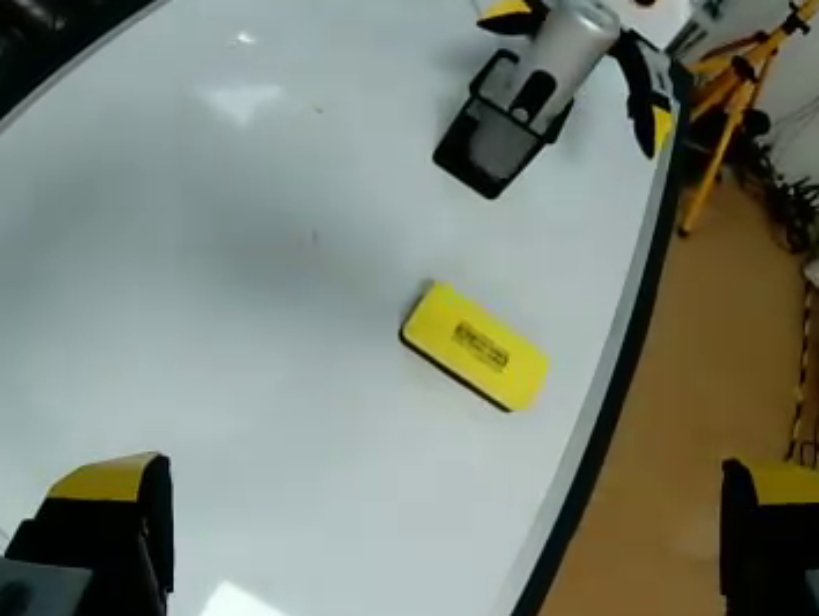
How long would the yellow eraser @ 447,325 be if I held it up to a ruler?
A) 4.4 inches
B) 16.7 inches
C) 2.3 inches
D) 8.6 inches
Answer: A) 4.4 inches
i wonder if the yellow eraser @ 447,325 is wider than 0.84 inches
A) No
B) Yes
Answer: B) Yes
